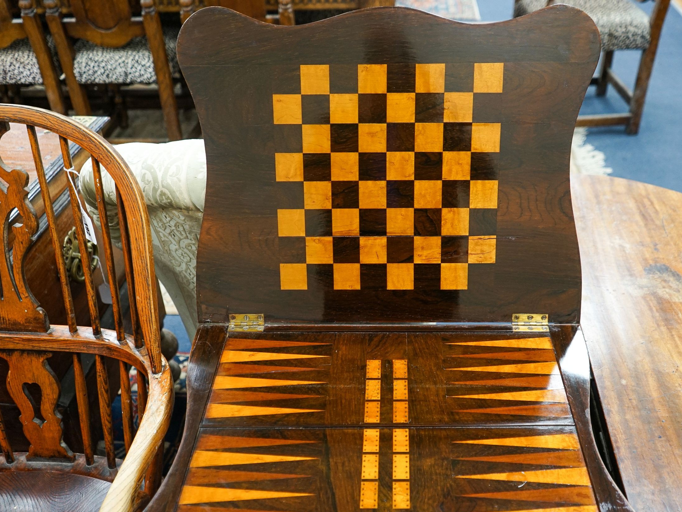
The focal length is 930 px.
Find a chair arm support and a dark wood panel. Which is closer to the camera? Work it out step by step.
Chair arm support: at (137, 458), depth ≈ 106.2 cm
Dark wood panel: at (374, 200), depth ≈ 121.0 cm
Compare the depths: 106.2 < 121.0
Answer: chair arm support
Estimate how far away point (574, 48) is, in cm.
113.3
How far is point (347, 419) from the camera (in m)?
1.130
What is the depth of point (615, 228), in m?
1.690
